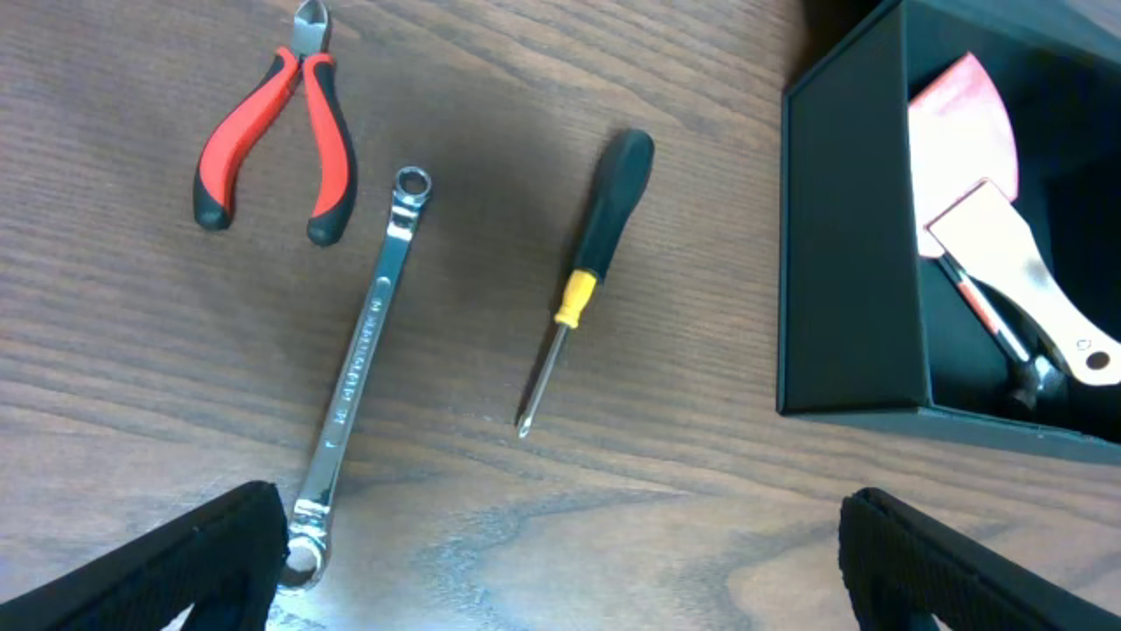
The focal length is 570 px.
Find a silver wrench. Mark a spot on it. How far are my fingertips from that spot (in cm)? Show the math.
Where the fingertips would meet: pixel (558, 518), depth ~ 9.5 cm
Silver wrench: pixel (309, 526), depth ~ 20.3 cm
Ahead = object depth - fingertip depth = 20.3 - 9.5 = 10.8 cm
Right of the fingertips ~ -9.1 cm
Down from the fingertips ~ 4.2 cm
Distance = sqrt(ahead**2 + right**2 + down**2) = sqrt(10.8**2 + (-9.1)**2 + 4.2**2) = 14.7 cm
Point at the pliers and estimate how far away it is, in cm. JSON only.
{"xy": [239, 132], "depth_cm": 22.0}
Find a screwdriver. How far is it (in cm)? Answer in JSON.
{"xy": [624, 167], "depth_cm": 25.7}
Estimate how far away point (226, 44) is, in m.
0.236
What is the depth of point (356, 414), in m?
0.220
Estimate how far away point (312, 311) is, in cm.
22.3
